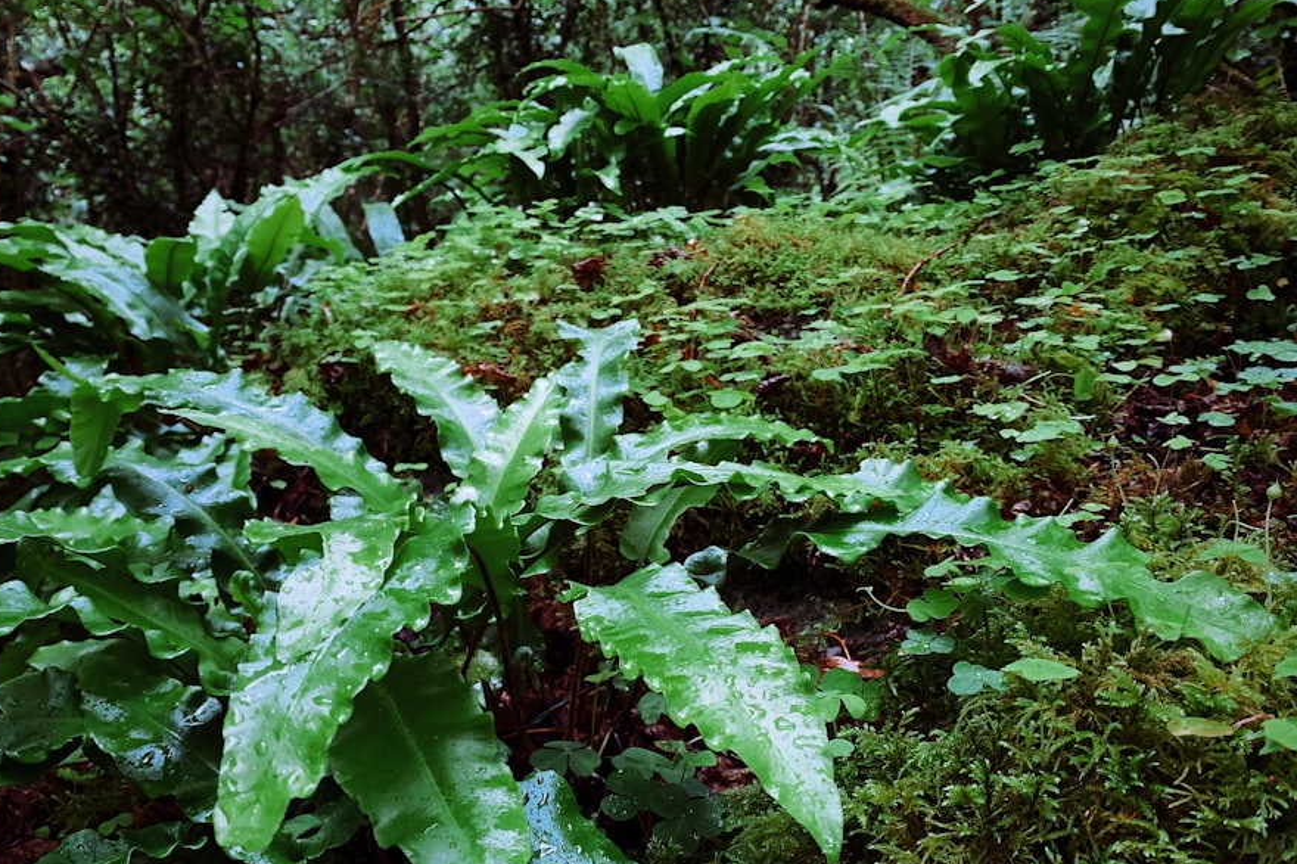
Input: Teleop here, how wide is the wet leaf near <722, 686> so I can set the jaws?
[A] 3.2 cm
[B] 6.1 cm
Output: [B] 6.1 cm
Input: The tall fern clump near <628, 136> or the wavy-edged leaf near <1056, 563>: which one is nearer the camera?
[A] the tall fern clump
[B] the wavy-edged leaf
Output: [B] the wavy-edged leaf
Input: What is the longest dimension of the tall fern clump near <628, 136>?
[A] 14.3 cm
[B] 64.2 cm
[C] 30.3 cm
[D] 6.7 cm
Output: [B] 64.2 cm
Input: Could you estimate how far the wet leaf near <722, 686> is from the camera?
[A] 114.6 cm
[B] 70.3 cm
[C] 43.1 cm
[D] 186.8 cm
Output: [C] 43.1 cm
